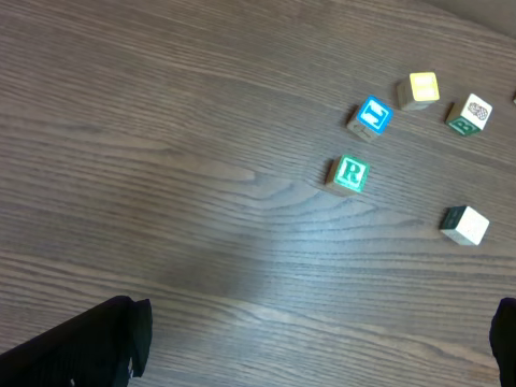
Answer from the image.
Q1. Teleop here, how wide is the blue-lettered cube at (368, 123) so I can set the jaws?
A1. Somewhere near 34 mm.

Q2. Where along the depth axis is the blue-lettered cube at (368, 123), counting from the camera?
A2. 343 mm or so.

